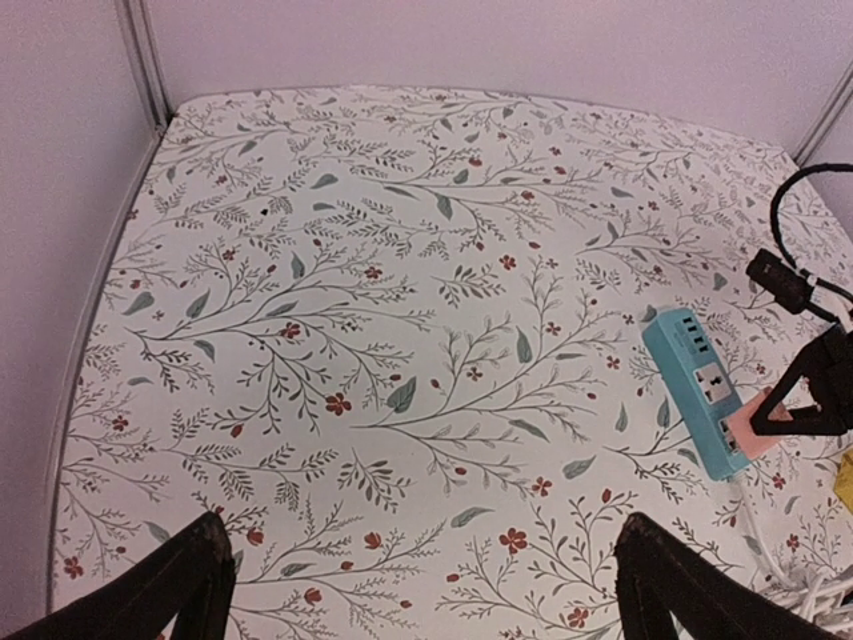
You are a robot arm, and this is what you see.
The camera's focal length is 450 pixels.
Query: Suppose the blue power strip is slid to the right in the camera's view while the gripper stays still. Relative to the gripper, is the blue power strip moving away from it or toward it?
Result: Away from it.
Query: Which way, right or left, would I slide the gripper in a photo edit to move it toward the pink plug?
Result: Right.
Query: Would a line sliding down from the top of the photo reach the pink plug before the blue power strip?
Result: No.
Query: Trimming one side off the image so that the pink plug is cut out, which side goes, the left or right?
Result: Right.
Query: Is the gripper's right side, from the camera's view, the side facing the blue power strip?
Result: Yes.
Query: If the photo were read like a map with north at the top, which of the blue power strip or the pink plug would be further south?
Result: The pink plug.
